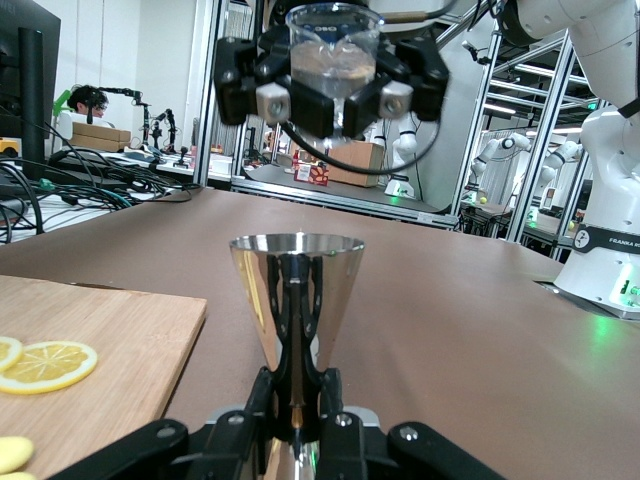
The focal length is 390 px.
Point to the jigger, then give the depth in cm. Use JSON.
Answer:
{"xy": [298, 299], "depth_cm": 11.7}

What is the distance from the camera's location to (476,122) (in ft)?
6.42

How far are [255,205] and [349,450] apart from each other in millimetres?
1149

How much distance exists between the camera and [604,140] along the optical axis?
74.4 cm

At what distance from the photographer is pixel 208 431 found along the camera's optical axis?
0.12 m

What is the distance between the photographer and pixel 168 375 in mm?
278

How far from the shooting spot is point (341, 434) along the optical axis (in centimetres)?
11.0

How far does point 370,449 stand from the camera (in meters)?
0.11

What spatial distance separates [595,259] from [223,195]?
1052mm

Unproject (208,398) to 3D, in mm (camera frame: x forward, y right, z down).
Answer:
(288, -86, 115)

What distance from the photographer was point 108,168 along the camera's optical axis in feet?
3.44

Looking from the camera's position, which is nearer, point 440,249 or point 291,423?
point 291,423

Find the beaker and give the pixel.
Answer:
(334, 59)

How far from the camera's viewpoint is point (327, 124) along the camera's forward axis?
0.776ft

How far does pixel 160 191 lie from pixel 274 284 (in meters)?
1.16

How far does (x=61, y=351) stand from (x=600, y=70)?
2.512 feet

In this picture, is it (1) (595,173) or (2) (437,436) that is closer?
(2) (437,436)

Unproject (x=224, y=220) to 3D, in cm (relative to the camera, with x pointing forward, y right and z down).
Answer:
(91.0, -23.2, -5.6)
